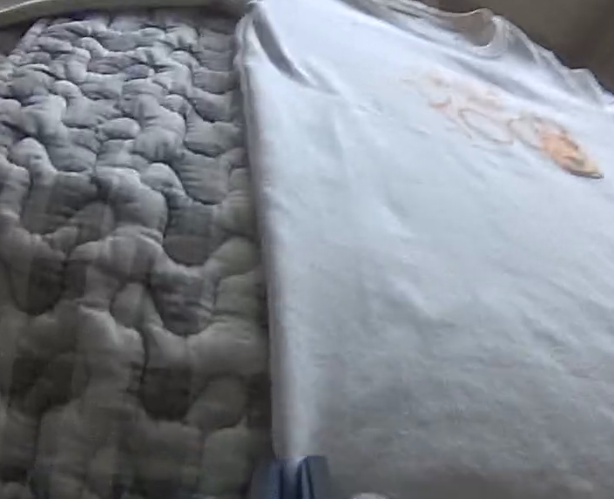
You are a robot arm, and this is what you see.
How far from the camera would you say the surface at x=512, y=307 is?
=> 21.5 centimeters
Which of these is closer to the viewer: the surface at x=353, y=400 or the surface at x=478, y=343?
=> The surface at x=353, y=400
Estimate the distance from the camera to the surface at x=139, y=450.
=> 16.2 centimeters
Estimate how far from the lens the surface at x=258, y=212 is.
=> 21.6 centimeters
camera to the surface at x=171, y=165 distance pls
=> 22.0 centimeters
